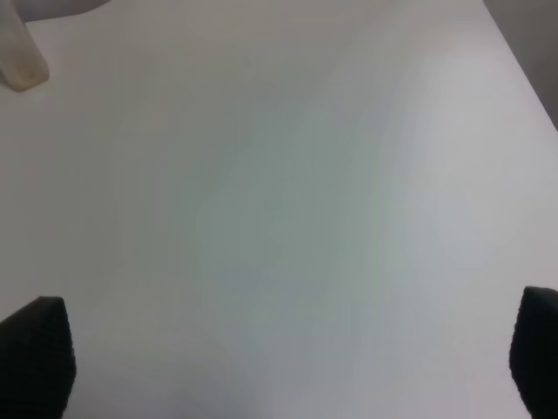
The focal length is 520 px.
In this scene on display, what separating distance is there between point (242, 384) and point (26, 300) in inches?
6.43

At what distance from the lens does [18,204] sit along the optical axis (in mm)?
418

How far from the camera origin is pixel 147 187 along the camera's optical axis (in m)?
0.419

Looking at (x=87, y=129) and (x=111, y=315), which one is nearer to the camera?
(x=111, y=315)

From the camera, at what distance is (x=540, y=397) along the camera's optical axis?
0.111 metres

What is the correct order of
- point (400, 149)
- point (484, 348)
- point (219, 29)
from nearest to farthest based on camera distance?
point (484, 348) < point (400, 149) < point (219, 29)

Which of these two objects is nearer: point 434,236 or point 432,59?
point 434,236

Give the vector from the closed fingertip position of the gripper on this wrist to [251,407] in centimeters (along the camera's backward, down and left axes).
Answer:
(-18.6, 8.2, 1.9)

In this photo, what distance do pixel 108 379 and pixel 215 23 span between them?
1.265 feet

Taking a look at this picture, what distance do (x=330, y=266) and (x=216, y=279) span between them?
0.257 ft

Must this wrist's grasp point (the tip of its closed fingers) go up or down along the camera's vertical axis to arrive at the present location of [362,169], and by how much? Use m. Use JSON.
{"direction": "up", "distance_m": 0.065}

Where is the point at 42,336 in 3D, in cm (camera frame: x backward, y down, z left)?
(-10.5, 2.4, 4.6)

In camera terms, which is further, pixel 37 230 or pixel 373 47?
pixel 373 47

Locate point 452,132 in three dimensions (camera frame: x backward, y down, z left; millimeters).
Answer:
(-431, -66, -143)

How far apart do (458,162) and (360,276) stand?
0.130 metres

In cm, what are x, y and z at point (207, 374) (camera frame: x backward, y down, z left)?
(-32.0, 9.8, 4.2)

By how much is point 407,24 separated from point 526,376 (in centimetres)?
47.6

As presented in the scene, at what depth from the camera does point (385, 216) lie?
1.260ft

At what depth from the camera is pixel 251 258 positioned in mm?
370

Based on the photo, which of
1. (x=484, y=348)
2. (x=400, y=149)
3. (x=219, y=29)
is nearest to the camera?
(x=484, y=348)

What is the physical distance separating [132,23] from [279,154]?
26.4 cm

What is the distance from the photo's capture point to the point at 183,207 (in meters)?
0.404

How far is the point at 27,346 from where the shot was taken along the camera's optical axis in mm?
99

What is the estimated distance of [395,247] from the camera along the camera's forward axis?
1.203ft

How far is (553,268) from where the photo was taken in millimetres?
347

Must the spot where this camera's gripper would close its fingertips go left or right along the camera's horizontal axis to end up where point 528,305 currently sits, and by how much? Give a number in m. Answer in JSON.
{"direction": "right", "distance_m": 0.050}

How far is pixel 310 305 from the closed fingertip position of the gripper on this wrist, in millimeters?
226
